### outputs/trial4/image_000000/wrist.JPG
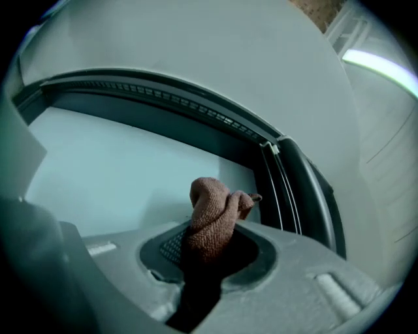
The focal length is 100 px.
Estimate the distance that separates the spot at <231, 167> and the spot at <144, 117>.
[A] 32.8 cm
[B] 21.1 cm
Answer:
[B] 21.1 cm
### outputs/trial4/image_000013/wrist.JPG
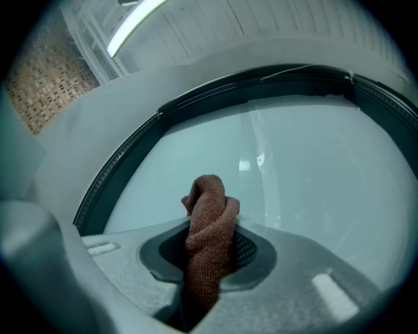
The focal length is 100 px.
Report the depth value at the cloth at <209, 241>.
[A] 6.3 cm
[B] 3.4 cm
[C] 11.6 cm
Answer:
[A] 6.3 cm
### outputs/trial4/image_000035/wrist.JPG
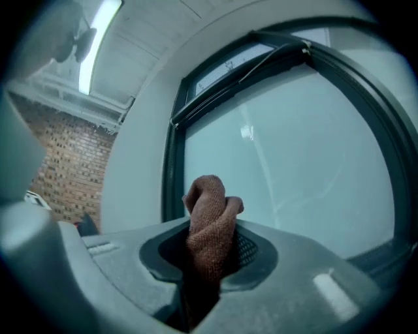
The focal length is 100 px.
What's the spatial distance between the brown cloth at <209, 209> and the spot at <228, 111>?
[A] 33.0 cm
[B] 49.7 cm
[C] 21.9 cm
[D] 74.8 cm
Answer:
[B] 49.7 cm
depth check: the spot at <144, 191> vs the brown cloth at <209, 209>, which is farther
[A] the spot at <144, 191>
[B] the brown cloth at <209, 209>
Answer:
[A] the spot at <144, 191>
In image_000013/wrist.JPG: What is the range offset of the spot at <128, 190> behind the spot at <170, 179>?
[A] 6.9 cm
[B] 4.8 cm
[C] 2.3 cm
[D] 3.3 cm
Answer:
[B] 4.8 cm
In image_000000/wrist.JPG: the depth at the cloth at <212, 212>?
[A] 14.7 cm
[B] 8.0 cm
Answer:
[B] 8.0 cm
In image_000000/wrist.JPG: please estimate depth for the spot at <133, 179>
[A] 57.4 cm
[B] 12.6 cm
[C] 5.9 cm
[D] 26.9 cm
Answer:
[B] 12.6 cm
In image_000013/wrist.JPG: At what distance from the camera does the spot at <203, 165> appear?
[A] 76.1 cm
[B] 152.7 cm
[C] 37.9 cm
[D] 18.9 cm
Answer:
[D] 18.9 cm
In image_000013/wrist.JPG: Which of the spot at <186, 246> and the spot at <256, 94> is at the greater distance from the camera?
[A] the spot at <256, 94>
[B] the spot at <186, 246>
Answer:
[A] the spot at <256, 94>
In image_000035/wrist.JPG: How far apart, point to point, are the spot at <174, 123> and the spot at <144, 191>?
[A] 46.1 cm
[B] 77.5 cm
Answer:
[A] 46.1 cm
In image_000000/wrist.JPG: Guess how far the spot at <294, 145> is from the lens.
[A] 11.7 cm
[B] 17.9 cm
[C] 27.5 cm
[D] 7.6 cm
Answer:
[B] 17.9 cm
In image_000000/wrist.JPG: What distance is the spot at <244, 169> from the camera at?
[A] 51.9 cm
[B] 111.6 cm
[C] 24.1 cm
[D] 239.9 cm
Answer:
[C] 24.1 cm
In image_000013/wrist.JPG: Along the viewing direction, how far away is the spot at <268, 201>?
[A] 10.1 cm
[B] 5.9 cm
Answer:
[A] 10.1 cm
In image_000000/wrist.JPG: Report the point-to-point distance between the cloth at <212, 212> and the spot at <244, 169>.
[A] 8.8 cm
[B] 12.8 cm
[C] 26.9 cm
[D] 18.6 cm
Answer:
[D] 18.6 cm
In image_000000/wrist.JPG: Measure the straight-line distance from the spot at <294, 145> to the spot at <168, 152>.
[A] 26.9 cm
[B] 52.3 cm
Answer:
[A] 26.9 cm
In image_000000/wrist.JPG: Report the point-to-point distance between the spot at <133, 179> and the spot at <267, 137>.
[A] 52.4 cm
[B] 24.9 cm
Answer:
[B] 24.9 cm
